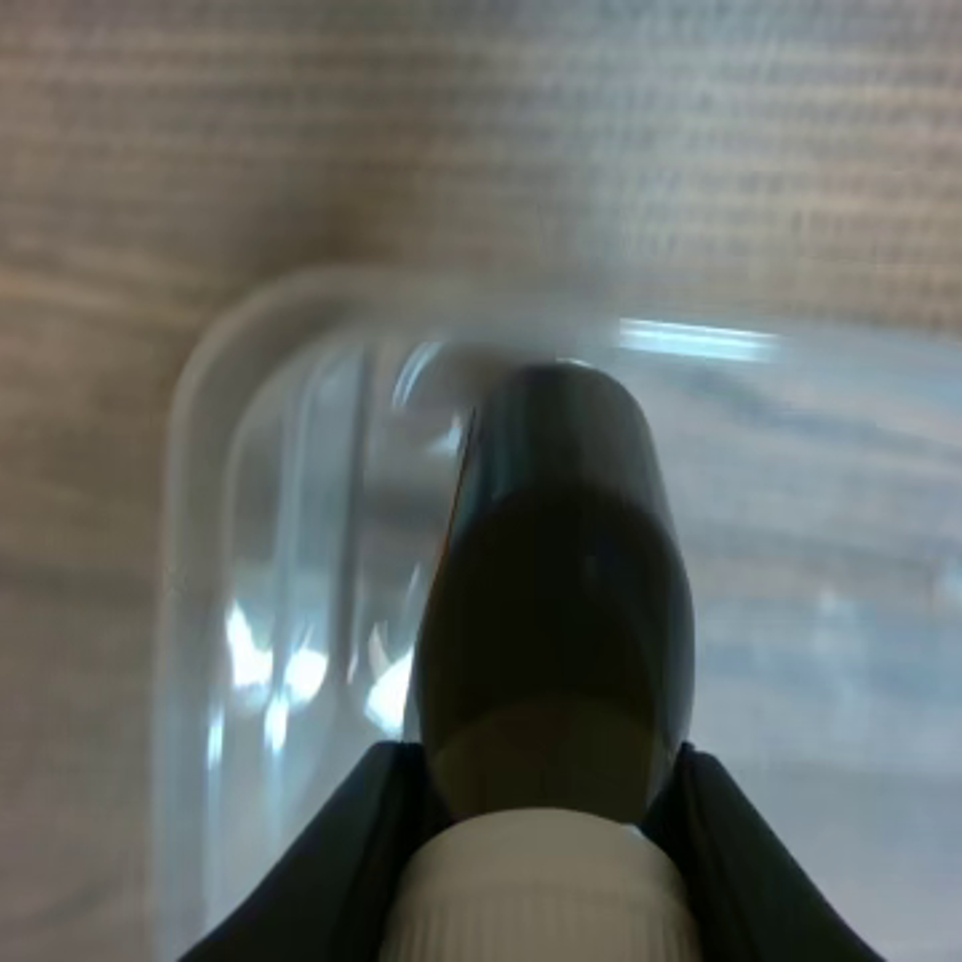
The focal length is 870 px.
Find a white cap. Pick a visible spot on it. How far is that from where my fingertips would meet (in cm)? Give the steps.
Where the fingertips would meet: at (529, 791), depth ≈ 9.5 cm
White cap: at (538, 883), depth ≈ 6.6 cm
Ahead = object depth - fingertip depth = 6.6 - 9.5 = -2.9 cm
Right of the fingertips ≈ 0.1 cm
Down from the fingertips ≈ -0.3 cm
Total distance = √(ahead² + right² + down²) = √((-2.9)² + 0.1² + (-0.3)²) = 2.9 cm
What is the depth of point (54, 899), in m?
0.227
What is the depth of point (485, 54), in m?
0.171
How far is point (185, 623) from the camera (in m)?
0.205
